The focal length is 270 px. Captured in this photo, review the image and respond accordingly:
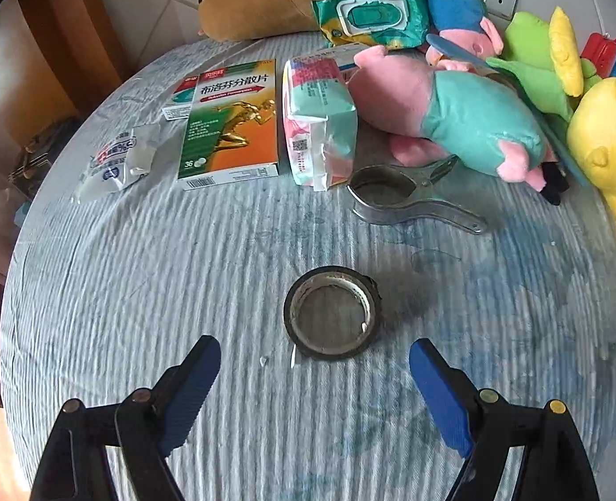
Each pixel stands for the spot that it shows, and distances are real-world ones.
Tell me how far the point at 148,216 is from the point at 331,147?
0.163 m

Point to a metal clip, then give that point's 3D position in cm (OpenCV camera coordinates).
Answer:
[406,194], at (7.2, -4.2, 18.9)

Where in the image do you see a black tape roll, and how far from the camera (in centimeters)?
(332,312), 16.5 centimeters

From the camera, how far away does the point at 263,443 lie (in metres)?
0.131

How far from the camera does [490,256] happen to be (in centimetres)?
17.4

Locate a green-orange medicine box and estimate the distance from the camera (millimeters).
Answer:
(230, 124), 210 millimeters

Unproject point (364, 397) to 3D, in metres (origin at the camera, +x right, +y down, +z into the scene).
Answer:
(0.033, 0.086, 0.141)

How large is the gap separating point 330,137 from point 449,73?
4.72 inches

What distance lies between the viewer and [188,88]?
26.5cm

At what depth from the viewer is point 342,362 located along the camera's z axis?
0.151 m

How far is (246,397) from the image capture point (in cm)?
14.5

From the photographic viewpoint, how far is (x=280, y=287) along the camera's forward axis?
0.573ft

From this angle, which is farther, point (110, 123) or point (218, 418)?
point (110, 123)

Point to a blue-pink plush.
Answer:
(459, 6)

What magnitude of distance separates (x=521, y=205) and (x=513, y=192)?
0.56 inches

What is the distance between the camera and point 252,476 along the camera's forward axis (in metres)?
0.121

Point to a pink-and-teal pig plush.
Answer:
[459,116]

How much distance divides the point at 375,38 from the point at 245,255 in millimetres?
366

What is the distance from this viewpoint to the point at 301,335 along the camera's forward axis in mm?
143

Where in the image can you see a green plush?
(534, 59)

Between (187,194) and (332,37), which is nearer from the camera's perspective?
(187,194)

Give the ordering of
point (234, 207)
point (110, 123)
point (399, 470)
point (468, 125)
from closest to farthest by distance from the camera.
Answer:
point (399, 470) → point (468, 125) → point (234, 207) → point (110, 123)

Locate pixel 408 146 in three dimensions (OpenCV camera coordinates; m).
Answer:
(0.086, -0.091, 0.212)
